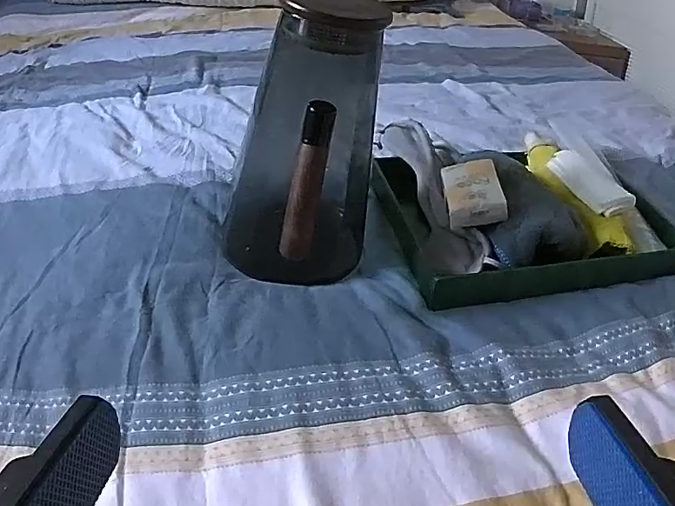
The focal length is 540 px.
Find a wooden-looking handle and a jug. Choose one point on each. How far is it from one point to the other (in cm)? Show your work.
Wooden-looking handle: pixel (306, 194), depth ≈ 36.7 cm
Jug: pixel (306, 150), depth ≈ 35.6 cm
Offset in the image plane ≈ 2.8 cm
Depth offset = 36.7 − 35.6 = 1.1 cm
Distance = √(offset in the image plane² + depth offset²) = √(2.8² + 1.1²) = 3.0 cm
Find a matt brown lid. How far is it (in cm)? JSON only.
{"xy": [337, 4], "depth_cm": 36.1}
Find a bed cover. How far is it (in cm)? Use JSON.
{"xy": [6, 263], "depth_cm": 43.7}
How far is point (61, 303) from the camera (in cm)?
40.1
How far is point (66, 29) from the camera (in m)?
1.19
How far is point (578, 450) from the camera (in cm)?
10.9
